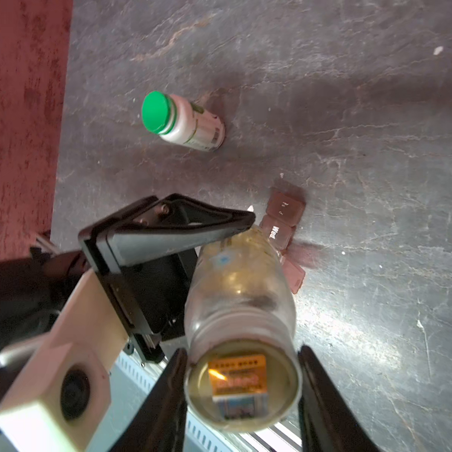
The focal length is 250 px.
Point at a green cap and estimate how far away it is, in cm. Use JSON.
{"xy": [156, 112], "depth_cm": 27.3}
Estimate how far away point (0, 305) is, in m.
0.162
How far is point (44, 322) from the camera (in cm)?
18.4
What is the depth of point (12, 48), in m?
0.517
